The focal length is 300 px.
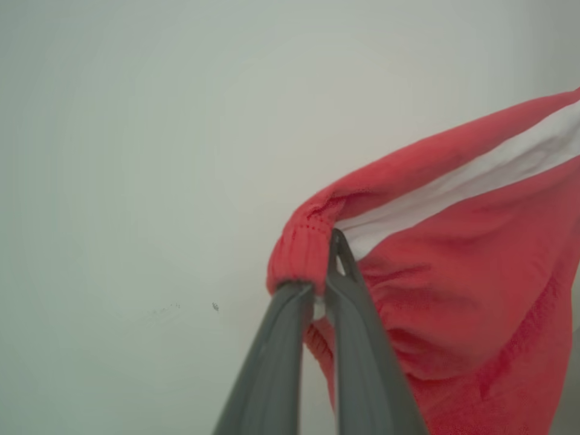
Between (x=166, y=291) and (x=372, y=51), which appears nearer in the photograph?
(x=166, y=291)

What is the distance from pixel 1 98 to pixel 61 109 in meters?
0.038

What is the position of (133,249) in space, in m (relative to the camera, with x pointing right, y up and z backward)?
(-0.135, -0.028, -0.262)

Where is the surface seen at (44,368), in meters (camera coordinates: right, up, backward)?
(-0.204, -0.125, -0.243)

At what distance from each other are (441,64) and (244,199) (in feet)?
1.034

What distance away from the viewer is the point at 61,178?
0.786 ft

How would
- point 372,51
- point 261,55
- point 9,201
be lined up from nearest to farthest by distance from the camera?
point 9,201 < point 261,55 < point 372,51

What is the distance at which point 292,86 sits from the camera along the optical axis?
0.994 ft

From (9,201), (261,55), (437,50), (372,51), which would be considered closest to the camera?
(9,201)

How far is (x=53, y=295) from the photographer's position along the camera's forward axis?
242mm

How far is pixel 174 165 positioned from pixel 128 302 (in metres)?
0.128

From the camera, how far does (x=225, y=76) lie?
27.9 cm

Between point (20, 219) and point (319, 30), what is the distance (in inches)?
12.52

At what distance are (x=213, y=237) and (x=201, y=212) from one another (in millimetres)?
26

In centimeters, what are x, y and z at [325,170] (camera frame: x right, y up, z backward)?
(4.0, 5.2, -32.5)

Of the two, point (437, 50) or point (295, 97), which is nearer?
point (295, 97)

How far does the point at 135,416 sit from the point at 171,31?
350 mm

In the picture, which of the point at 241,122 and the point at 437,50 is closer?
the point at 241,122

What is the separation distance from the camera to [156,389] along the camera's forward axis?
0.277 metres

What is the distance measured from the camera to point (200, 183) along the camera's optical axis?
0.914 feet

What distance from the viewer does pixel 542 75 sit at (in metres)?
0.413

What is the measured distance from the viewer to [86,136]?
0.243m

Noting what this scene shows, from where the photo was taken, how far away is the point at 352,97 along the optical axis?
329mm
